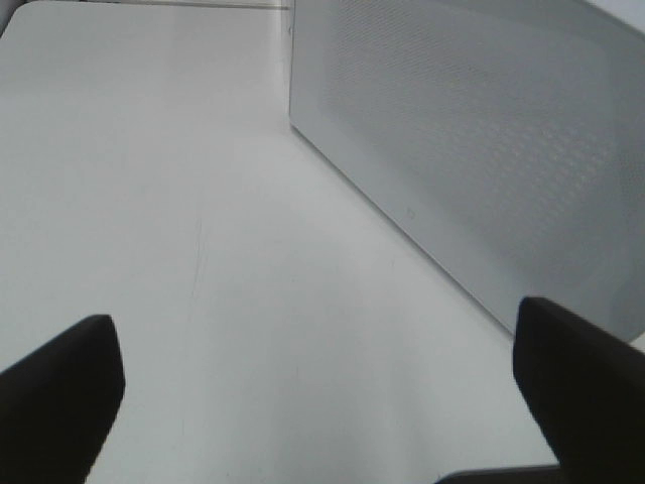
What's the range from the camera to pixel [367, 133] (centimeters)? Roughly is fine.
43 cm.
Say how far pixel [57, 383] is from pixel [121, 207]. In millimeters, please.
382 mm.
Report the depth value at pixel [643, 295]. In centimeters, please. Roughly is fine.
29 cm.
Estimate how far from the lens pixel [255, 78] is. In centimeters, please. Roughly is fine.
57 cm.
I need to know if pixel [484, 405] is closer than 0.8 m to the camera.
Yes.
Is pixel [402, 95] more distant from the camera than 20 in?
No.
